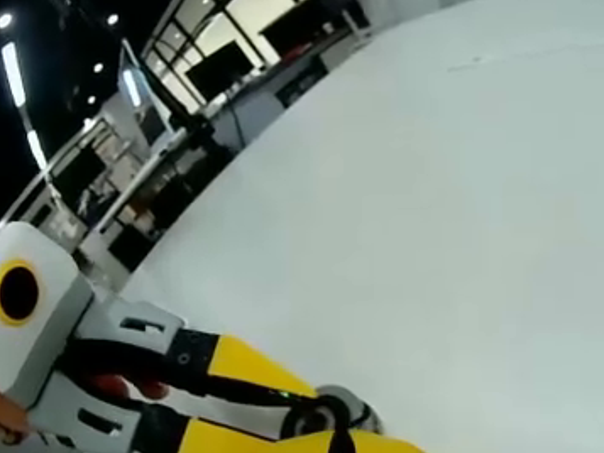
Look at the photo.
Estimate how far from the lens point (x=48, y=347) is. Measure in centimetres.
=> roughly 12.3 cm
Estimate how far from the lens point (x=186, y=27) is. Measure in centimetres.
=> roughly 374.5 cm
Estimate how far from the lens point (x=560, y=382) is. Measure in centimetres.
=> roughly 9.5 cm
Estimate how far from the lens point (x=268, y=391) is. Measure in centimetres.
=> roughly 13.6 cm
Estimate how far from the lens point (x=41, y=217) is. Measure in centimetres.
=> roughly 409.8 cm
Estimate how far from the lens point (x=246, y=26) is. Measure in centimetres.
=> roughly 336.7 cm
